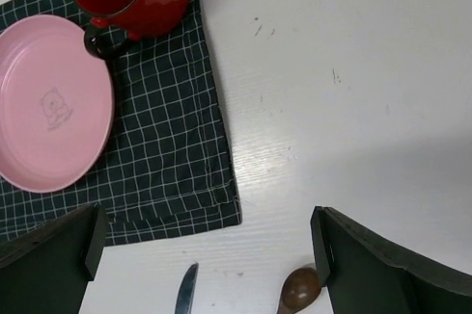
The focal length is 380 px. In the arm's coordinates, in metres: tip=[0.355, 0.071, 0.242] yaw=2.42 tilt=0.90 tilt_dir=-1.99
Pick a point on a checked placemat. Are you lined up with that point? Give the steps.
Checked placemat: pixel (162, 178)
Spot straight below the gripper: (302, 181)
Error right in the picture ≈ -0.144 m
Error up in the picture ≈ 0.000 m
Picture right, in the arm's axes = (cos(yaw), sin(yaw)) = (cos(2.42), sin(2.42)) = (-0.751, 0.661)
Picture up, in the arm's axes = (-sin(yaw), cos(yaw)) = (-0.661, -0.751)
Move = error right · picture right + error up · picture up = -0.144 · (-0.751, 0.661) + 0.000 · (-0.661, -0.751) = (0.108, -0.095) m
Goal = tip + move = (0.355, 0.071) + (0.108, -0.095) = (0.463, -0.024) m
Length of the move = √(0.108² + (-0.095)²) = 0.144 m
Lined up (within 0.02 m)? 0.144 ≥ 0.02, so no
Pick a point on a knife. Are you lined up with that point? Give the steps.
Knife: pixel (186, 289)
Spot straight below the gripper: (302, 181)
Error right in the picture ≈ -0.122 m
Error up in the picture ≈ -0.118 m
Picture right, in the arm's axes = (cos(yaw), sin(yaw)) = (cos(2.42), sin(2.42)) = (-0.751, 0.661)
Picture up, in the arm's axes = (-sin(yaw), cos(yaw)) = (-0.661, -0.751)
Move = error right · picture right + error up · picture up = -0.122 · (-0.751, 0.661) + (-0.118) · (-0.661, -0.751) = (0.170, 0.008) m
Goal = tip + move = (0.355, 0.071) + (0.170, 0.008) = (0.525, 0.079) m
Length of the move = √(0.170² + 0.008²) = 0.170 m
Lined up (within 0.02 m)? 0.170 ≥ 0.02, so no
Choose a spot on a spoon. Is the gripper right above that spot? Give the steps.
Spoon: pixel (302, 286)
Spot straight below the gripper: (302, 181)
Error right in the picture ≈ 0.004 m
Error up in the picture ≈ -0.095 m
Picture right, in the arm's axes = (cos(yaw), sin(yaw)) = (cos(2.42), sin(2.42)) = (-0.751, 0.661)
Picture up, in the arm's axes = (-sin(yaw), cos(yaw)) = (-0.661, -0.751)
Move = error right · picture right + error up · picture up = 0.004 · (-0.751, 0.661) + (-0.095) · (-0.661, -0.751) = (0.060, 0.074) m
Goal = tip + move = (0.355, 0.071) + (0.060, 0.074) = (0.415, 0.145) m
Length of the move = √(0.060² + 0.074²) = 0.095 m
Lined up (within 0.02 m)? 0.095 ≥ 0.02, so no
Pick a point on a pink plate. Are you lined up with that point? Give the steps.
Pink plate: pixel (44, 103)
Spot straight below the gripper: (302, 181)
Error right in the picture ≈ -0.296 m
Error up in the picture ≈ 0.087 m
Picture right, in the arm's axes = (cos(yaw), sin(yaw)) = (cos(2.42), sin(2.42)) = (-0.751, 0.661)
Picture up, in the arm's axes = (-sin(yaw), cos(yaw)) = (-0.661, -0.751)
Move = error right · picture right + error up · picture up = -0.296 · (-0.751, 0.661) + 0.087 · (-0.661, -0.751) = (0.165, -0.261) m
Goal = tip + move = (0.355, 0.071) + (0.165, -0.261) = (0.520, -0.190) m
Length of the move = √(0.165² + (-0.261)²) = 0.309 m
Lined up (within 0.02 m)? 0.309 ≥ 0.02, so no
